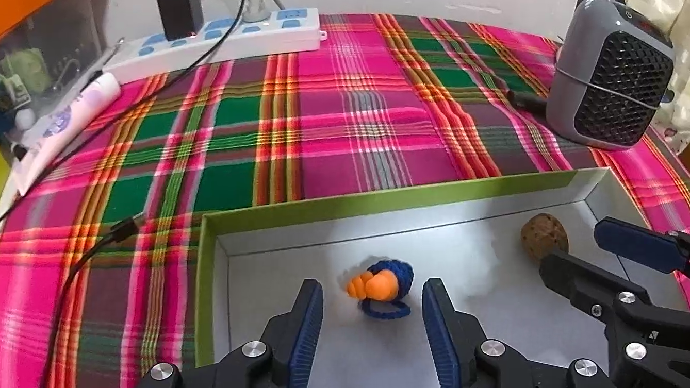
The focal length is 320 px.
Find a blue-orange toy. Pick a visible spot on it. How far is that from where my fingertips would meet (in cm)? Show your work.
Where the fingertips would meet: pixel (370, 289), depth ≈ 13.1 cm
Blue-orange toy: pixel (387, 281), depth ≈ 12.9 cm
Forward = object depth - fingertip depth = 12.9 - 13.1 = -0.2 cm
Right of the fingertips ≈ 0.7 cm
Down from the fingertips ≈ -0.4 cm
Total distance = sqrt(forward^2 + right^2 + down^2) = sqrt((-0.2)^2 + 0.7^2 + (-0.4)^2) = 0.8 cm
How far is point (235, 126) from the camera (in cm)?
21.1
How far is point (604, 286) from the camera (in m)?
0.096
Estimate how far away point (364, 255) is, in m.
0.156
